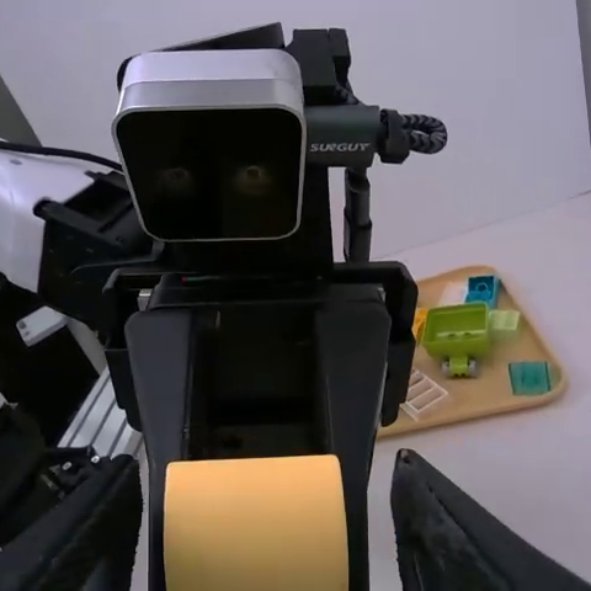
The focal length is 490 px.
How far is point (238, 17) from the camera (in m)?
0.65
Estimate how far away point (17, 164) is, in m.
0.25
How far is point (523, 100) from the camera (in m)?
0.67
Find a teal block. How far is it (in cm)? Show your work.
Location: (530, 378)
Edge pixels: (529, 363), (531, 396)
Size in pixels = √((531 − 529)² + (396 − 363)²) = 33 px
True size ≈ 3.1 cm
Depth = focal length × true size / size in pixels = 490 × 3.1 / 33 = 46.0 cm
